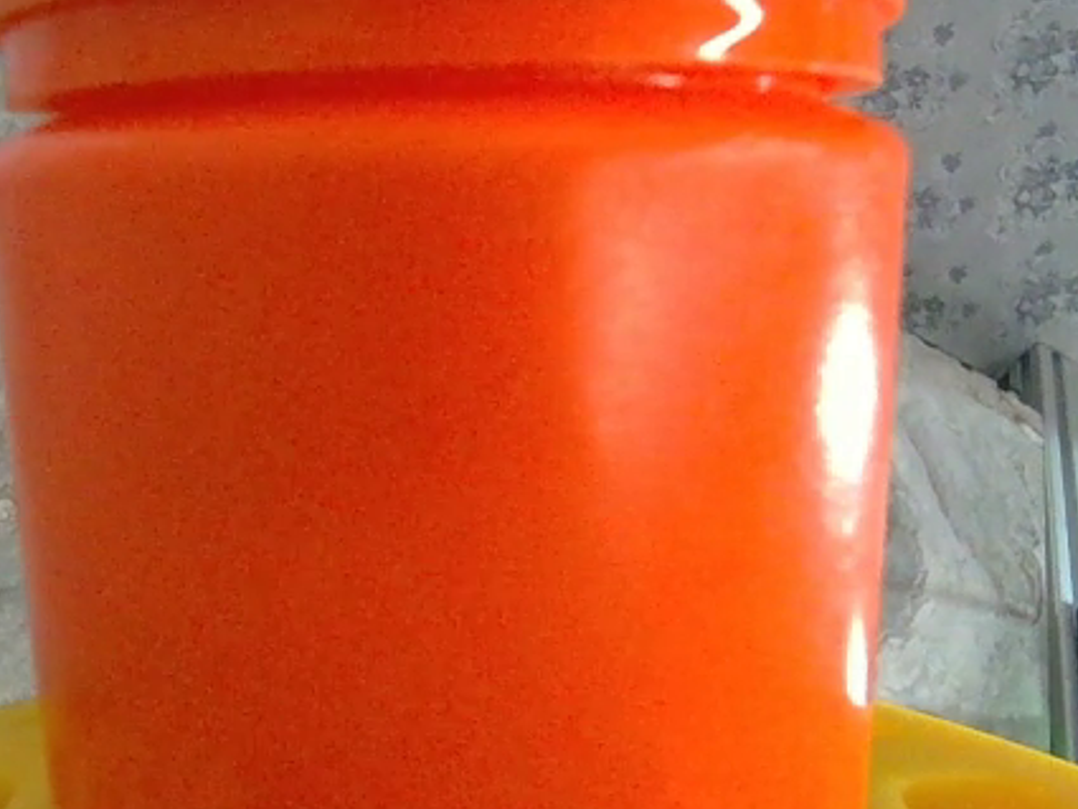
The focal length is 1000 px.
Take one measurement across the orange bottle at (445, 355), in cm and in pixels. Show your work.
Actual size ≈ 4.9 cm
Edges: (3, 355), (891, 355)
Size in pixels = 891 - 3 = 888 px
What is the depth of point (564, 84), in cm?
4.8
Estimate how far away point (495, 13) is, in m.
0.046
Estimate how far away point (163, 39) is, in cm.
4.9
